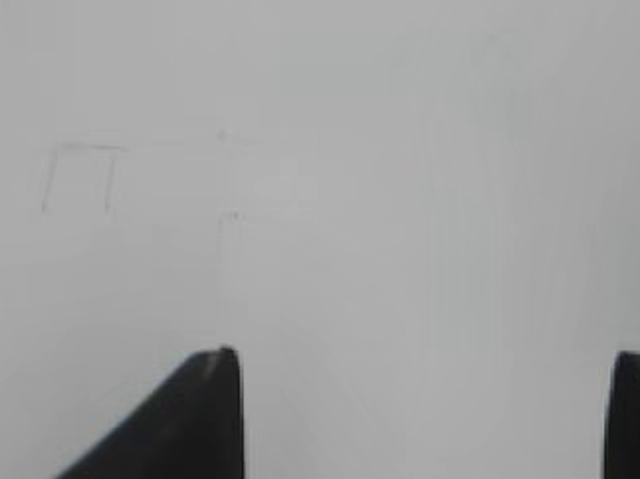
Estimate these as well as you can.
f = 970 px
**For the faint pencilled square located at (84, 181), what's the left/right correction for the gripper? Use metres. Use a full sentence.**
The side-to-side move that centers the gripper on the faint pencilled square located at (84, 181) is 0.116 meters left.

**How deep is the faint pencilled square located at (84, 181) relative to the fingertips, in the gripper's pointing direction? Use metres. Use a full sentence.**
Along the tool axis, the faint pencilled square located at (84, 181) sits beyond the tool tip by 0.210 meters.

